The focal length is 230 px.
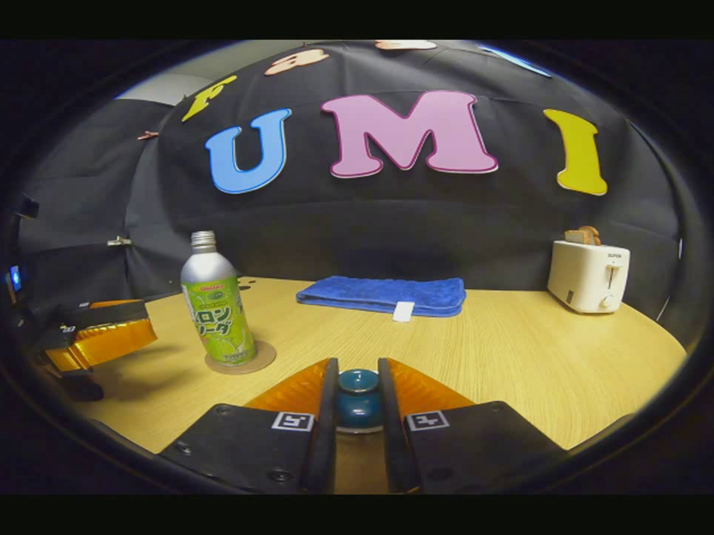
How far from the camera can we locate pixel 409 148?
0.408 metres

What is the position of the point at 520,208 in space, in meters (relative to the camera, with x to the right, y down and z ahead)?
(0.356, -0.158, 0.371)

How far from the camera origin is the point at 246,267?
72.5 centimetres

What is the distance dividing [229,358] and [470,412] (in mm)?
251

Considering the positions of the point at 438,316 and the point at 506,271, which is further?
the point at 506,271

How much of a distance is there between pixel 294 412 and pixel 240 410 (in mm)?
24

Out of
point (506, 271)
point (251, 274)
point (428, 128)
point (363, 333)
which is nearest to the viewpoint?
point (363, 333)

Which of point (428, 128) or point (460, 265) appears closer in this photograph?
point (428, 128)

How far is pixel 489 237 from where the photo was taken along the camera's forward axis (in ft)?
1.414

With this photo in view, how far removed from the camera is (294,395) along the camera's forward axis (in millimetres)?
87

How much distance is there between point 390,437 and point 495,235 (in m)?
0.497

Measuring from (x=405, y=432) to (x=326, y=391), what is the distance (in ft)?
0.163

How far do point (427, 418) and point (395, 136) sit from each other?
1.719 ft

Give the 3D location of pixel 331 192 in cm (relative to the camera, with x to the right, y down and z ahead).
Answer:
(-6.1, -20.5, 51.2)

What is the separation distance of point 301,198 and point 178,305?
46.4cm

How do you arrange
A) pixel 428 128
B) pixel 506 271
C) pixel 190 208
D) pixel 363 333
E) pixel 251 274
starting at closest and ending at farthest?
pixel 363 333 → pixel 428 128 → pixel 506 271 → pixel 190 208 → pixel 251 274

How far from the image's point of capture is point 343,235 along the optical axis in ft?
1.819

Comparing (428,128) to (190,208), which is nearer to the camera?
(428,128)

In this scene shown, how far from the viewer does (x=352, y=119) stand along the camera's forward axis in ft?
1.328

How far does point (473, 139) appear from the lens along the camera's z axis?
1.127 ft

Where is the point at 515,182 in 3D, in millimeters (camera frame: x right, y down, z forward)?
(341, -220, 350)

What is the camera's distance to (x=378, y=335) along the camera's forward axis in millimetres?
307

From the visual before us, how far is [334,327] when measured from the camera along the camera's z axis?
339 millimetres
